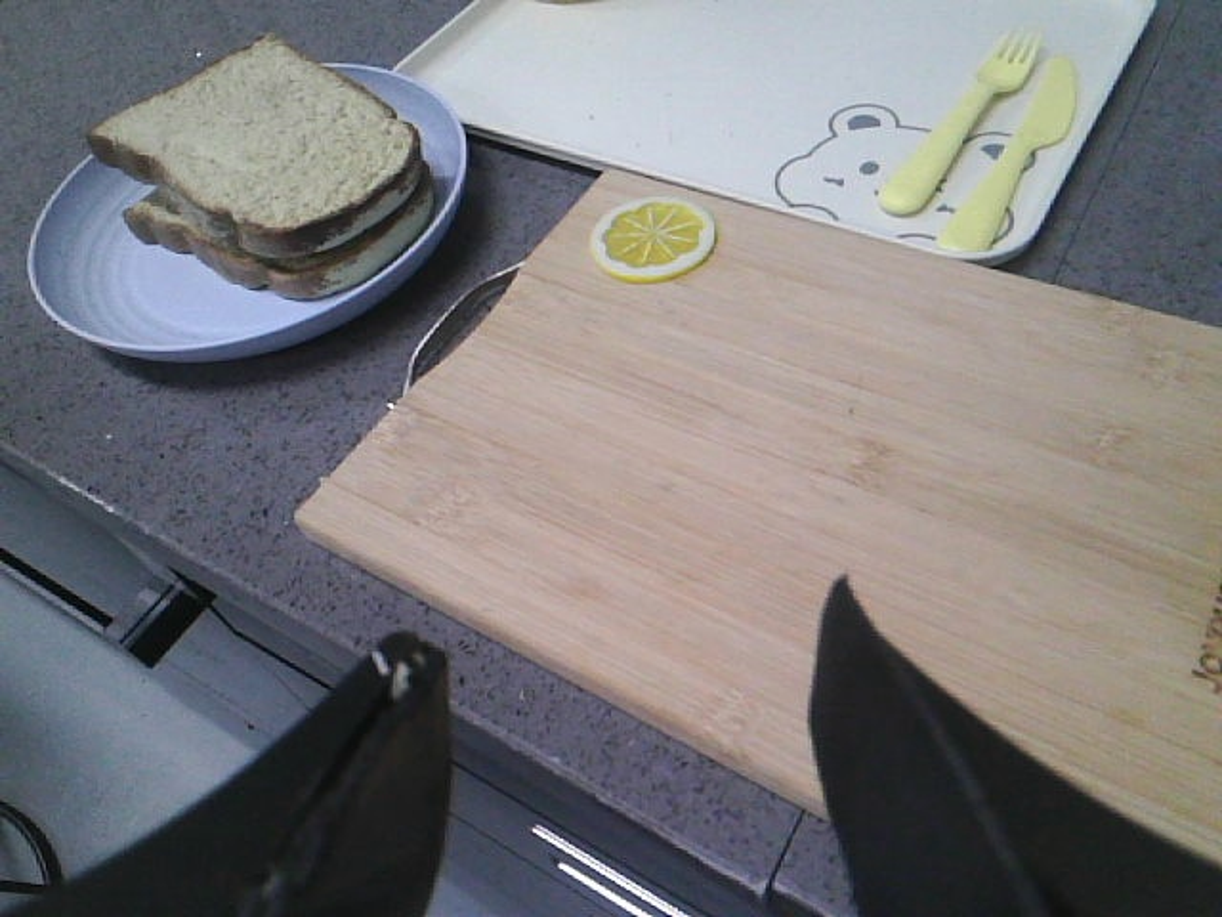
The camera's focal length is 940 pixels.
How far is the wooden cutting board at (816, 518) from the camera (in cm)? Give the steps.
Actual size ≈ 30.2 cm
Opposite edges: (393, 409), (1208, 620)
Size in pixels = sqrt((1208 - 393)^2 + (620 - 409)^2) = 842 px
Depth = focal length * actual size / size in pixels = 940 * 30.2 / 842 = 33.7 cm
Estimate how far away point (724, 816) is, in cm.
29.2
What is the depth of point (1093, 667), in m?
0.290
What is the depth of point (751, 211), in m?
0.444
